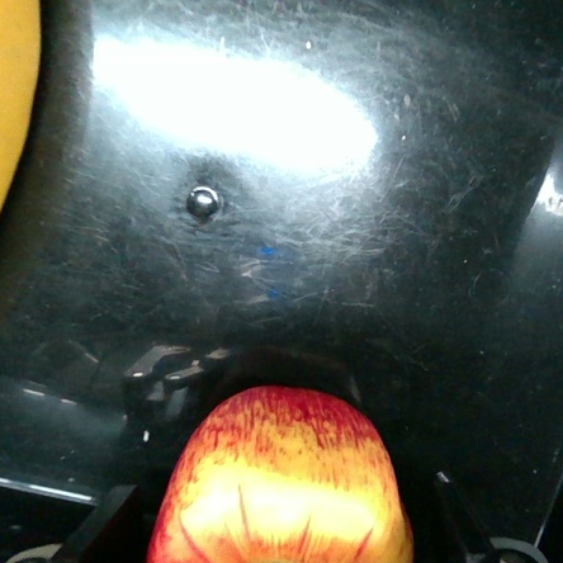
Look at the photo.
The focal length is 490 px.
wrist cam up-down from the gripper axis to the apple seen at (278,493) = Up: 28 millimeters.
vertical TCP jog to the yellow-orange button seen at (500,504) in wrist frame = Not in view.
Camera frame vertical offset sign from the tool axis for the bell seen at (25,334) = Bell not visible.
